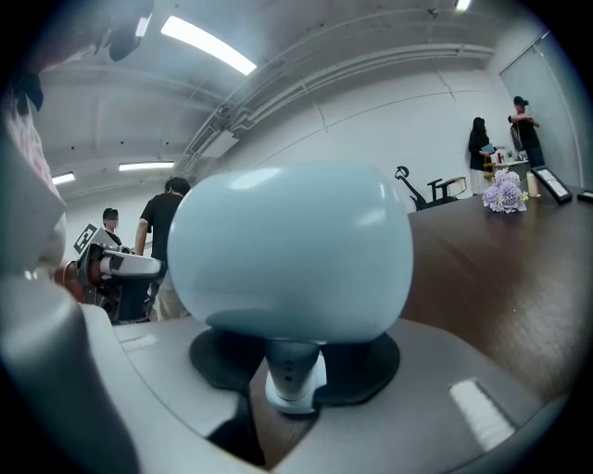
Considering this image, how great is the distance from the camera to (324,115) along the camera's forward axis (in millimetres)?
2037

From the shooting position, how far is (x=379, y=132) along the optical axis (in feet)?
5.80

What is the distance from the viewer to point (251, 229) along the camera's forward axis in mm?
49

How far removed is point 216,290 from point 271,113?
346.4cm

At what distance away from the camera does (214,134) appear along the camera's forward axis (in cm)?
221.6

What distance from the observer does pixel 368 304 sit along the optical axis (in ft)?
0.15

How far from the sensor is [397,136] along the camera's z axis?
1.66 metres

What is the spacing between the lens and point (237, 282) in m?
0.05

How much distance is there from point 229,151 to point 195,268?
4.11 meters

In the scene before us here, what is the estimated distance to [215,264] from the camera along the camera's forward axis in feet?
0.17

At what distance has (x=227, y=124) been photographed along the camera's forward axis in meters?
2.25

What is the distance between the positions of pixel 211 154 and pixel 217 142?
45.9 centimetres

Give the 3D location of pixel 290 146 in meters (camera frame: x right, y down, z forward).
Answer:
(-0.132, -1.647, 2.478)

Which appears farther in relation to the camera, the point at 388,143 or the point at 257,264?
the point at 388,143

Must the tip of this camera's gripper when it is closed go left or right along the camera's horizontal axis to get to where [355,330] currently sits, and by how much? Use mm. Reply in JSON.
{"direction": "right", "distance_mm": 31}

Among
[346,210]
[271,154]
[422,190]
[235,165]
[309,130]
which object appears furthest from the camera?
[235,165]

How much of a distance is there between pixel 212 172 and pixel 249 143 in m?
1.65

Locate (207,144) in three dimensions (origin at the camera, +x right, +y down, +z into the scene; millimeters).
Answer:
(-1952, -1877, 2438)

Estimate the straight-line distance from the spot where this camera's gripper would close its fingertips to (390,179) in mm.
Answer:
2492

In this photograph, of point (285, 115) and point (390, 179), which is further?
point (285, 115)

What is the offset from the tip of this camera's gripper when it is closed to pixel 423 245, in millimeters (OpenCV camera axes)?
(299, -20, 151)

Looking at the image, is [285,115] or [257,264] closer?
[257,264]

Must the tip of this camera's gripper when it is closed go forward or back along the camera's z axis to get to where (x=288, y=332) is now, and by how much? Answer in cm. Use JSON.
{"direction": "back", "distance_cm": 5.4}

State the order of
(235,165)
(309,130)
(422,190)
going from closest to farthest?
(422,190) → (309,130) → (235,165)

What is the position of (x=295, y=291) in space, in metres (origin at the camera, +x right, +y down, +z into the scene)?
(-0.001, 0.021, 0.047)

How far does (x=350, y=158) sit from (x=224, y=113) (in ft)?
8.46

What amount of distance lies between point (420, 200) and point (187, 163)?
5.00 m
